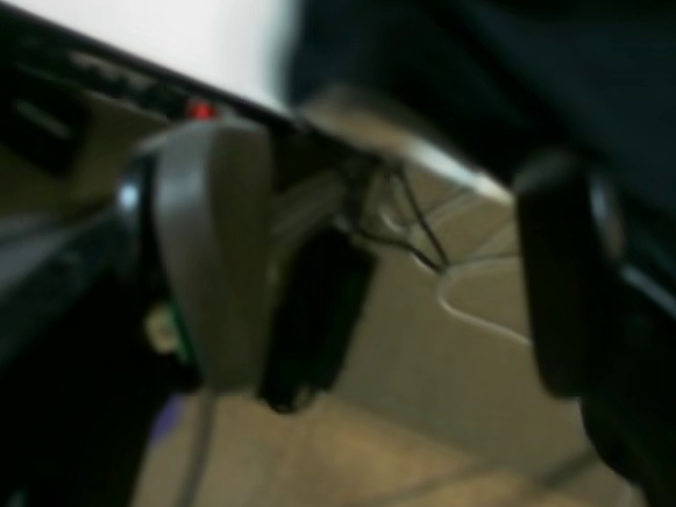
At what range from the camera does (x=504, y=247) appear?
857 millimetres

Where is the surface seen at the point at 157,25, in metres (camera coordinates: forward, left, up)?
(0.147, 0.041, 0.053)

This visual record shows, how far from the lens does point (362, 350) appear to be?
0.950 metres

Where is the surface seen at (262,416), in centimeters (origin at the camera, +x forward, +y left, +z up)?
(102.2, 11.4, -25.3)

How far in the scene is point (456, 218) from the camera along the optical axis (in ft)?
2.824

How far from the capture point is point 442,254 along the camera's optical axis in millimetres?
879

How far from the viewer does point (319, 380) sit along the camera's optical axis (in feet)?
3.104

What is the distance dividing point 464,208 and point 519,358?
0.231 m

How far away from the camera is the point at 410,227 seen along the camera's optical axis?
87.8 centimetres

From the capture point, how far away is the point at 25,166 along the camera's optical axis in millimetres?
1024

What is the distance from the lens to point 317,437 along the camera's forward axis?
1010 millimetres

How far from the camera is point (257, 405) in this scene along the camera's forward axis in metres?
1.018

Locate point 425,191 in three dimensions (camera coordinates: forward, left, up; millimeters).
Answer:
(861, -121, 86)
